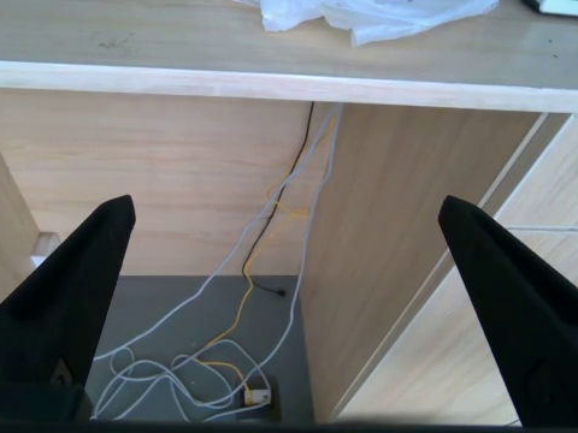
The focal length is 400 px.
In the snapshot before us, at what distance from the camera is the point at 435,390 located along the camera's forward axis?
746 millimetres

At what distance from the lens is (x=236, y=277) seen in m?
1.25

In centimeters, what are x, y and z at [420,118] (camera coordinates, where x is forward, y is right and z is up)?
(53.4, 17.0, 12.7)

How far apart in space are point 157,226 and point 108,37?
2.945 ft

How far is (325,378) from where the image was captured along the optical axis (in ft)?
3.09

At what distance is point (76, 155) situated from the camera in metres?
0.89

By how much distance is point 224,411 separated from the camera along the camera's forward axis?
101.6 centimetres

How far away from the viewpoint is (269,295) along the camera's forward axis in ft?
4.01

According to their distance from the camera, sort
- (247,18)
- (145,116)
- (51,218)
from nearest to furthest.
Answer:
(247,18)
(145,116)
(51,218)

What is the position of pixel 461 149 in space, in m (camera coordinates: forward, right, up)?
(0.439, 0.183, 0.070)

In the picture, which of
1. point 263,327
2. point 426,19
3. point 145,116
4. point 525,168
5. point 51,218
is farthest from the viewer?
point 263,327

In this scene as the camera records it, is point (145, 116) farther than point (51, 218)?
No

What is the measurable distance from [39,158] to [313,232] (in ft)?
2.25

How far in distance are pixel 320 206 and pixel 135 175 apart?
45.8 cm

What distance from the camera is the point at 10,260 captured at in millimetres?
893

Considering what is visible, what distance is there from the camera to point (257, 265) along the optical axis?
4.031 ft

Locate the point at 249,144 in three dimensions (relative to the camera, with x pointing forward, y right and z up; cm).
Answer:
(91.1, -9.0, 16.2)

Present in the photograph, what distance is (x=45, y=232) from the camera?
1043 mm

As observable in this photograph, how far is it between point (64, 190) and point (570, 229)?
99.9 centimetres

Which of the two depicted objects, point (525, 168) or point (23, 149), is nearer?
point (525, 168)

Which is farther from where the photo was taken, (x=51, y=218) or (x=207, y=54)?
(x=51, y=218)

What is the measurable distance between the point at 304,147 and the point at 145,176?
388mm

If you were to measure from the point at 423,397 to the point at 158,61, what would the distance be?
2.548 ft
